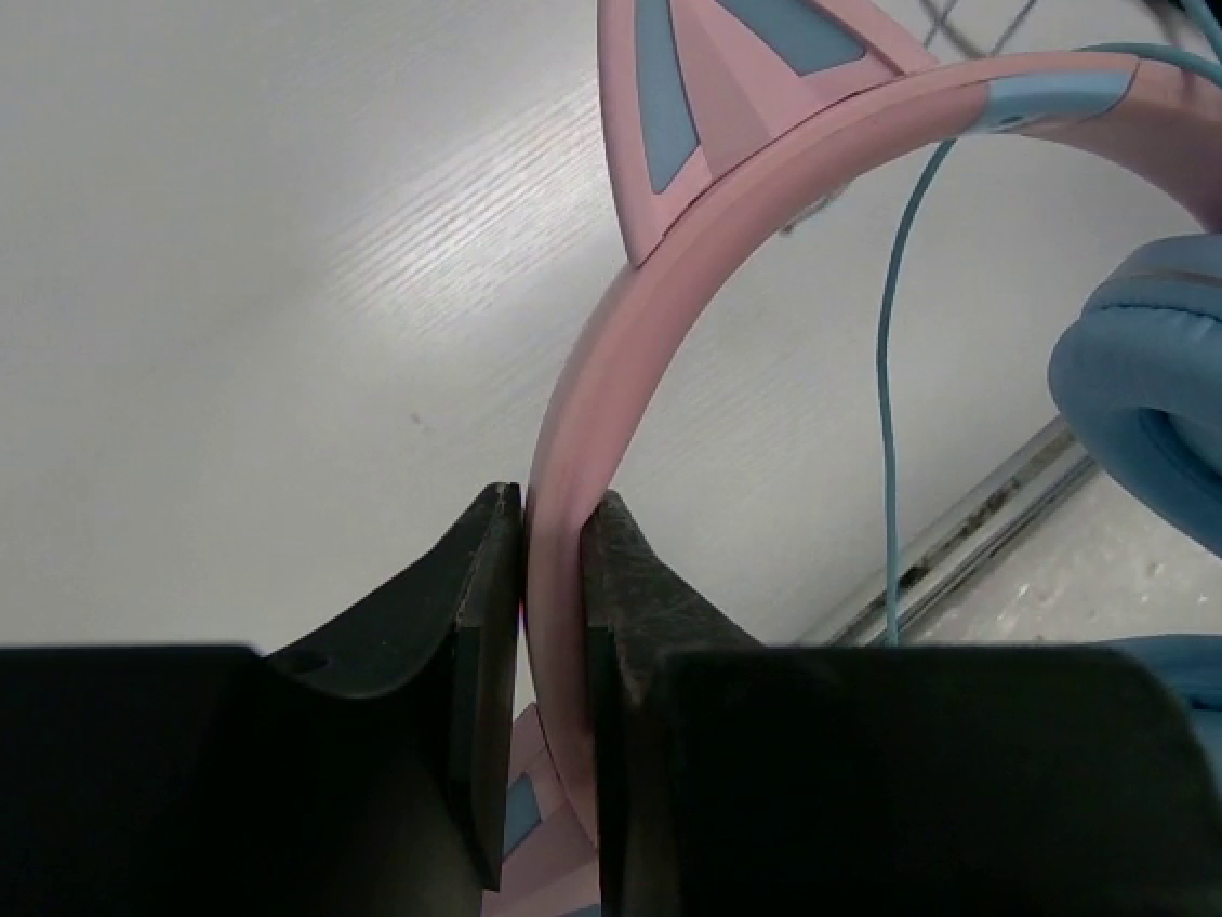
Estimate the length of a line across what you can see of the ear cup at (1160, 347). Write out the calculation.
Real size ≈ 4.9 cm
Edge pixels: (1160, 241), (1160, 513)
Apparent size = 513 - 241 = 272 px
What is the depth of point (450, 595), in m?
0.095
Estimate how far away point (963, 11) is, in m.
0.448
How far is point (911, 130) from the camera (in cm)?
11.9
